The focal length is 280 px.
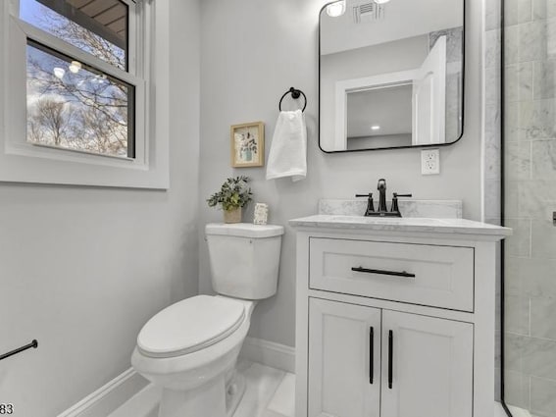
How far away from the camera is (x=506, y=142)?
125cm

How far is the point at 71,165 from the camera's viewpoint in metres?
1.13

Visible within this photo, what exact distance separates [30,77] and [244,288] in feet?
4.22

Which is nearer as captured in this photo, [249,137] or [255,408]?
[255,408]

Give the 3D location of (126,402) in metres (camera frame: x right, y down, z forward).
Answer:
(-0.74, 0.94, 1.35)

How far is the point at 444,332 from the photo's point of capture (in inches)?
36.9

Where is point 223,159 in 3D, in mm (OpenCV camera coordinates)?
(-360, -321, 1829)

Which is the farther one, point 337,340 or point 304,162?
point 304,162

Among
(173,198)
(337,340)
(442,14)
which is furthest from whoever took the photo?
(173,198)

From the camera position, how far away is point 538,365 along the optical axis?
1082 millimetres

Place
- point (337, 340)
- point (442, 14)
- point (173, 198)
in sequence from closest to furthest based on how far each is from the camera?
point (337, 340) < point (442, 14) < point (173, 198)

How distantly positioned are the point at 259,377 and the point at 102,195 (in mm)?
1267

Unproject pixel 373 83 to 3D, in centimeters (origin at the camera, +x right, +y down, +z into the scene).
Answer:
(49, -64, 145)

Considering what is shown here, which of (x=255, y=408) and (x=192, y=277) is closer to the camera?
(x=255, y=408)

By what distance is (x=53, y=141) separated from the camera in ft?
3.71

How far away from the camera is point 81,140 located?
4.08 ft

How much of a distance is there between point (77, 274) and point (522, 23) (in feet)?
6.99

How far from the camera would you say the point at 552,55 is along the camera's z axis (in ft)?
3.33

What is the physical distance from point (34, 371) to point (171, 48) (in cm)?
170

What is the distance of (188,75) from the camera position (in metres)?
1.80

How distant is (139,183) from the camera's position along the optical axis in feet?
4.68

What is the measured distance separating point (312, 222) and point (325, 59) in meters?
0.98

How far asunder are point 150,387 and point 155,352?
0.72 meters
